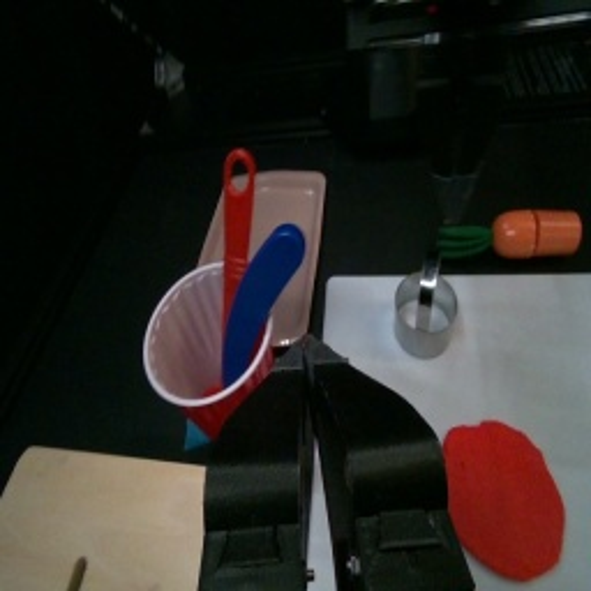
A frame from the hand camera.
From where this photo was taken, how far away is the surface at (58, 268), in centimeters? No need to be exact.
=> Its depth is about 48 cm.
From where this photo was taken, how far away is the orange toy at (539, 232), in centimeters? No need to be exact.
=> Its depth is about 36 cm.
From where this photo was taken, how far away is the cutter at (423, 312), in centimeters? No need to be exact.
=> Its depth is about 31 cm.
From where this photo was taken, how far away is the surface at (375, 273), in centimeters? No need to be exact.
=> Its depth is about 40 cm.
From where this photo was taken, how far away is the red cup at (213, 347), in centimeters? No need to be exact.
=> Its depth is about 33 cm.
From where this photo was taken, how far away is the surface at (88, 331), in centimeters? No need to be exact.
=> Its depth is about 44 cm.
